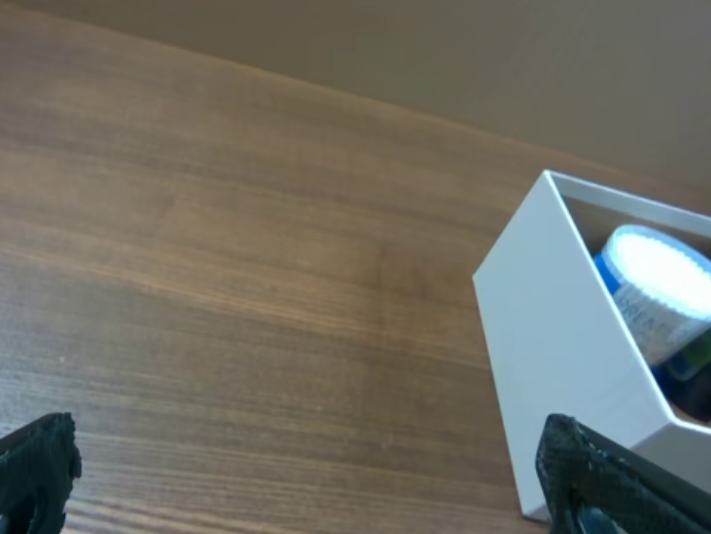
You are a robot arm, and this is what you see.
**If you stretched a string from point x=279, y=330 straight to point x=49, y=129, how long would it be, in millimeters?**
260 millimeters

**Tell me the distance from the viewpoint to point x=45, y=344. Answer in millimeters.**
239 millimeters

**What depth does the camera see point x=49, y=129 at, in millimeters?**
366 millimeters

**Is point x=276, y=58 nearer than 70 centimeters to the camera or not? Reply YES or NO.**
YES

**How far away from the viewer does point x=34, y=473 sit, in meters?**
0.08 meters

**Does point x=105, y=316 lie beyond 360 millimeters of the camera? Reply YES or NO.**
NO

